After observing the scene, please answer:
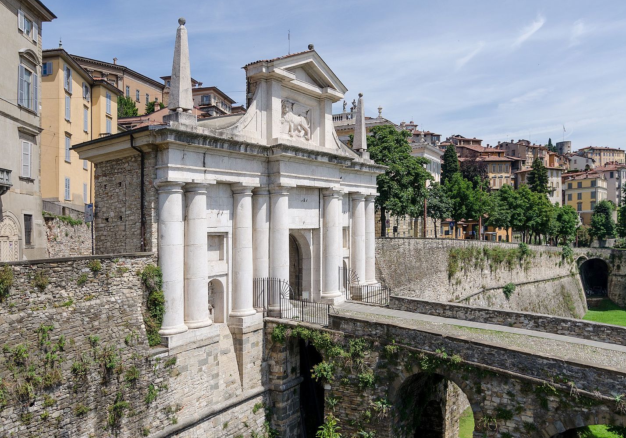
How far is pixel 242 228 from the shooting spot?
56.0 ft

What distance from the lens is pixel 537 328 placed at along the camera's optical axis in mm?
15867

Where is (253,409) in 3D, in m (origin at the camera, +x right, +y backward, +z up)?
(-2.14, -16.36, -6.86)

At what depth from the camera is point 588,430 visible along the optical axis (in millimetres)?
21613

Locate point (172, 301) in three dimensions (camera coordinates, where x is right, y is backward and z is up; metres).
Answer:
(-4.40, -14.33, -2.58)

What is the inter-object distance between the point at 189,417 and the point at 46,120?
75.7 feet

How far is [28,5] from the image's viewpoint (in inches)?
934

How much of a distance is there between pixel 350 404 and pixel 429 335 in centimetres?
379

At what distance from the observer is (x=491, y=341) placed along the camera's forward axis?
13.4 metres

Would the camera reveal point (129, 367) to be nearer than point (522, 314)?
Yes

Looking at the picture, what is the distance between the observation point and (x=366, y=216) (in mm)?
24087

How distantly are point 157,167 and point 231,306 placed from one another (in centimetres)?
564

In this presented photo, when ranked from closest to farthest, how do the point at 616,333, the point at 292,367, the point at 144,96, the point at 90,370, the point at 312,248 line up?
the point at 90,370 < the point at 616,333 < the point at 292,367 < the point at 312,248 < the point at 144,96

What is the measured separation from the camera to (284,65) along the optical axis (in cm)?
1843

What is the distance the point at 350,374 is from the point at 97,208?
1083cm

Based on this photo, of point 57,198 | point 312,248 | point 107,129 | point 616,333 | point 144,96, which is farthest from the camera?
point 144,96

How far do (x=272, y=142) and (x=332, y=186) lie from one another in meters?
3.75

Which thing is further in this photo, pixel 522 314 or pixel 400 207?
pixel 400 207

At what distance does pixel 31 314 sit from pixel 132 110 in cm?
4783

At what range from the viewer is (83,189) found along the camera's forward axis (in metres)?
31.8

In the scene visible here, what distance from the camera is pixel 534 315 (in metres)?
16.1

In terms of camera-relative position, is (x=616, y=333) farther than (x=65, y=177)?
No

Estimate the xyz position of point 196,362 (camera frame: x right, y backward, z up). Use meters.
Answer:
(-3.77, -14.70, -4.63)
